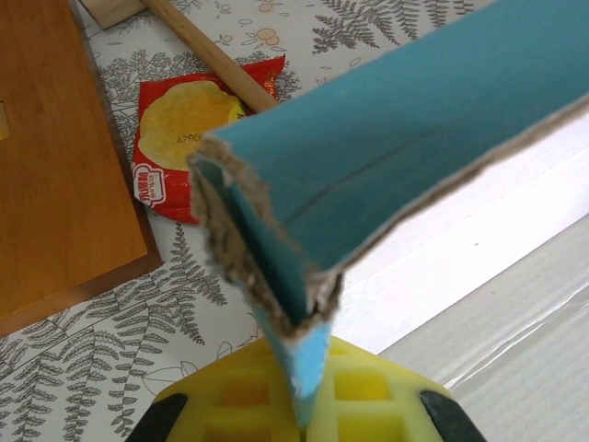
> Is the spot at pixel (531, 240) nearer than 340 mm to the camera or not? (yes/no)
Yes.
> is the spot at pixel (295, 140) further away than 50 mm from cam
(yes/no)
Yes.
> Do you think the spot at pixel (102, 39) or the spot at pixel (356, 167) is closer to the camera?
The spot at pixel (356, 167).
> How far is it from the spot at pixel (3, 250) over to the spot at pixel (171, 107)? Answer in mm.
100 mm.
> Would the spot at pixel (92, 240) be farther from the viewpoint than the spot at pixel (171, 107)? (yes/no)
No.
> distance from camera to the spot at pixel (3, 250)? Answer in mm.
157 mm.
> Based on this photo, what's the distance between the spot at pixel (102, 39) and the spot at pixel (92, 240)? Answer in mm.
150 mm.
